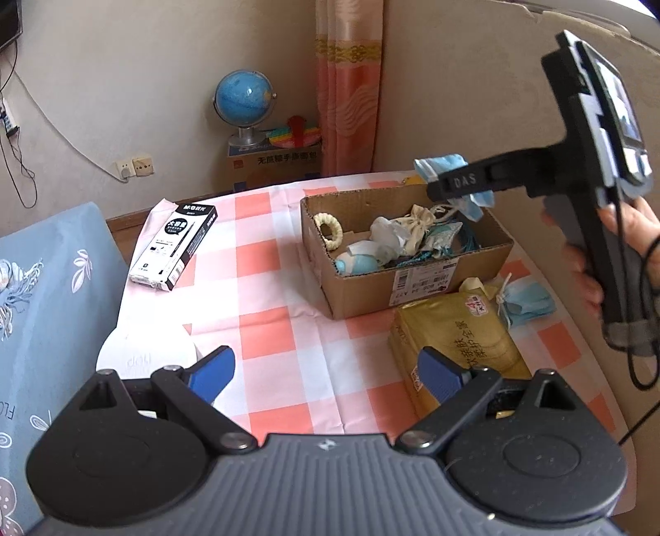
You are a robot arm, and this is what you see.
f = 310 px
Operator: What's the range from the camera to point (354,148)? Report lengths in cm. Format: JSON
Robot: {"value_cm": 89.3}
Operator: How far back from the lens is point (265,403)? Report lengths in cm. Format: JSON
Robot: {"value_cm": 27.1}
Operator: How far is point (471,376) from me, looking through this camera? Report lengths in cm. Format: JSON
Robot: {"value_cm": 9.3}
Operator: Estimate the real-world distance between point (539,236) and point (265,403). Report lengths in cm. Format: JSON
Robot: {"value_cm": 43.2}
